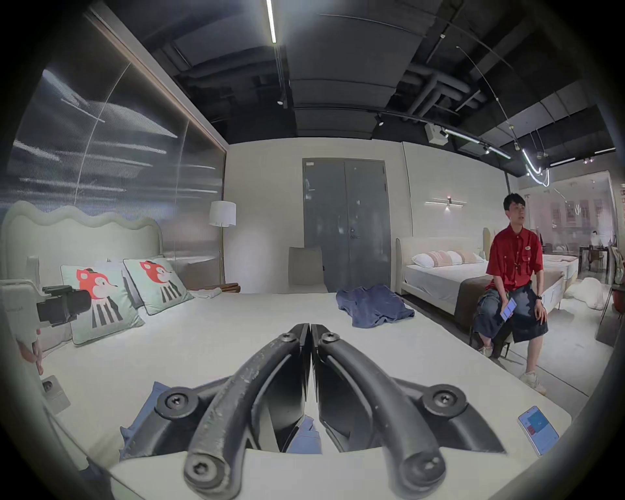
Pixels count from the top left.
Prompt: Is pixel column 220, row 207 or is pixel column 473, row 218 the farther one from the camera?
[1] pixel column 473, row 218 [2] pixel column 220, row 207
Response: [1]

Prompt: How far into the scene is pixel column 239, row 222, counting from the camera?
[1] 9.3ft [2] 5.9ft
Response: [1]

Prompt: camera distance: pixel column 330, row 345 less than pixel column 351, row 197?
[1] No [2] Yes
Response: [2]

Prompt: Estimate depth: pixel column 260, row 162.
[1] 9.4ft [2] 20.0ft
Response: [1]

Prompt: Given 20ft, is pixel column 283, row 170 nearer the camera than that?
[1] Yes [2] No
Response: [1]

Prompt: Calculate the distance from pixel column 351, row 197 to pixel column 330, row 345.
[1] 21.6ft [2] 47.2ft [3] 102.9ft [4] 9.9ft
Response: [4]

